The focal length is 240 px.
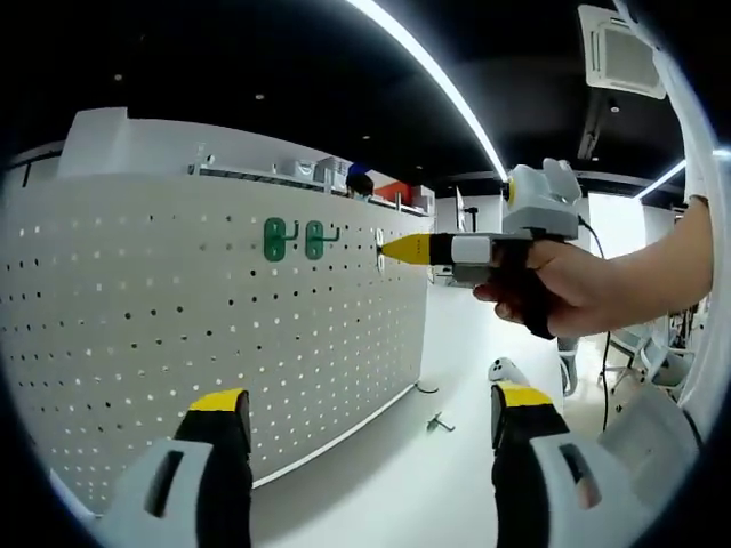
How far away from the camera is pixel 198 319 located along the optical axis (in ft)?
0.571

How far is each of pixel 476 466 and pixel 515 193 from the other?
365mm

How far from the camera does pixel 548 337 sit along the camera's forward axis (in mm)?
181

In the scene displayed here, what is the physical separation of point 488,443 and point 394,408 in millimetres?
201

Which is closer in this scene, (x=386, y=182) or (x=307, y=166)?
(x=307, y=166)

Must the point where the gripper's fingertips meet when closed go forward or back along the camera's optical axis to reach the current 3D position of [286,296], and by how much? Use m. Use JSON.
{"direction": "forward", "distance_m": 0.123}

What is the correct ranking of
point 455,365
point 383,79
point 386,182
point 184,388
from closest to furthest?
point 184,388 < point 455,365 < point 383,79 < point 386,182

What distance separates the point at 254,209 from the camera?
8.19 inches

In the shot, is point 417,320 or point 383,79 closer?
point 417,320

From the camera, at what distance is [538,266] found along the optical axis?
157 mm

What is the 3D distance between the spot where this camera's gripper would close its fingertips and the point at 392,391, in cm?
36.6

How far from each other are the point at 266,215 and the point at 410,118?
128.63 inches

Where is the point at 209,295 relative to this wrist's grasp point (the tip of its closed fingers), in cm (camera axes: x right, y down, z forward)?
(-14.0, -3.6, 5.8)

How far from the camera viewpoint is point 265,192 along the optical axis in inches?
8.47

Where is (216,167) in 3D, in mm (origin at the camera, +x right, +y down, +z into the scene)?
(-1351, -990, 1660)

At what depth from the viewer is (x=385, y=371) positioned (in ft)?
1.357

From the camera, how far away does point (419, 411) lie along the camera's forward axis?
16.40 inches

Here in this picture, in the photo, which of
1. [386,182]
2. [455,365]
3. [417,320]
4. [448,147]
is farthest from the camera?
[386,182]

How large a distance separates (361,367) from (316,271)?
0.573 ft

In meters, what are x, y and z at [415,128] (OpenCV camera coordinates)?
(0.656, -2.141, 2.916)

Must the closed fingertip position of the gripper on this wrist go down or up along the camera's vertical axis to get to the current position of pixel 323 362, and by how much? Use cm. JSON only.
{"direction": "down", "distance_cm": 5.8}

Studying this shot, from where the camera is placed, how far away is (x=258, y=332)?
225 millimetres

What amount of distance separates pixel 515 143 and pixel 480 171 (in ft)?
4.274

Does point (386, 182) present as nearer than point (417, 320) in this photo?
No

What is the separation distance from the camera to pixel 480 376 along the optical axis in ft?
1.756

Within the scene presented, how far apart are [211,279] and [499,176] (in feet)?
16.678

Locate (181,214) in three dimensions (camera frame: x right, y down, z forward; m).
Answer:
(-0.158, -0.055, 0.153)
